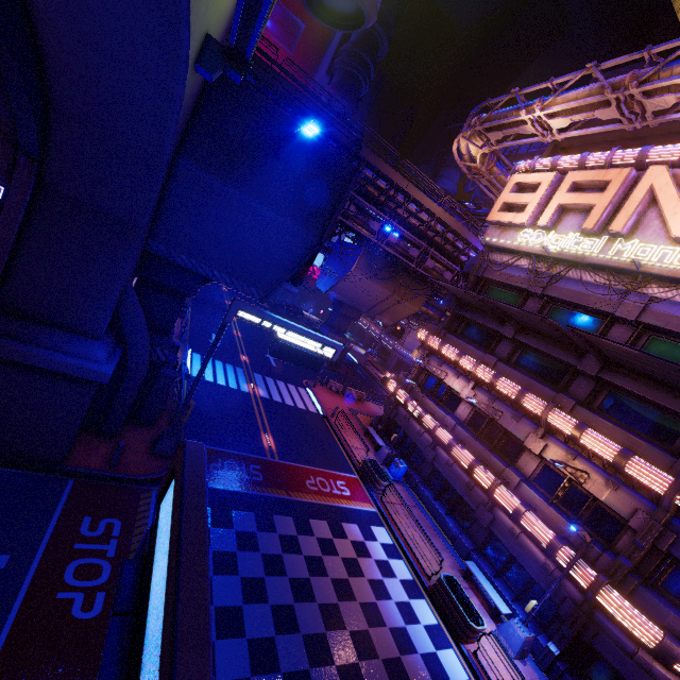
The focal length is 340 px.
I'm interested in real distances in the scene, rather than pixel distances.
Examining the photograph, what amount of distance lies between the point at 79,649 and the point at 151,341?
9.96 meters

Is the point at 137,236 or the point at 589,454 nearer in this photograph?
the point at 137,236

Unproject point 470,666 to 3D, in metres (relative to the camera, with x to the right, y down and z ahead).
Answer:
(4.78, 12.00, 12.48)

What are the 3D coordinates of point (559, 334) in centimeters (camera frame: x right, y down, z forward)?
(1081, -29, 1675)

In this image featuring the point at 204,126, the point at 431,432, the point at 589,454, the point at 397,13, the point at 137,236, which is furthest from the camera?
the point at 397,13

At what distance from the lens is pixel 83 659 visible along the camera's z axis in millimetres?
7633

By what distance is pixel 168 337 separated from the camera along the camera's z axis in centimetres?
1501

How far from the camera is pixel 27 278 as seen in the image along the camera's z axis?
959 centimetres

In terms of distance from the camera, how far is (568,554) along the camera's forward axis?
14.0m

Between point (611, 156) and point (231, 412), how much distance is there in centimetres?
2573

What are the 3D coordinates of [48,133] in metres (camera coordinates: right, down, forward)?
(-7.04, -4.99, 8.21)

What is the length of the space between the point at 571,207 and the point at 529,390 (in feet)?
34.2

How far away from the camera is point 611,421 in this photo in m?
15.4

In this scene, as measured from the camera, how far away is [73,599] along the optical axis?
8500mm

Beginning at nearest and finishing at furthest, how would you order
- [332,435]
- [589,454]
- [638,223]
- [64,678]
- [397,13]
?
[64,678], [589,454], [638,223], [332,435], [397,13]

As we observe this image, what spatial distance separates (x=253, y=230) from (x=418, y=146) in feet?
245

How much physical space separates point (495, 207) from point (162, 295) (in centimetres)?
2134

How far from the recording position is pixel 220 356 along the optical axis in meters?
27.1

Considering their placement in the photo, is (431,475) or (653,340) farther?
(431,475)

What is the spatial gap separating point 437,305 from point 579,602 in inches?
1261

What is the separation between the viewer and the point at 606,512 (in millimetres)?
14711

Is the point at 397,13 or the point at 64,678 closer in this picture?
the point at 64,678

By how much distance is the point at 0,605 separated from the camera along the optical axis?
775 cm
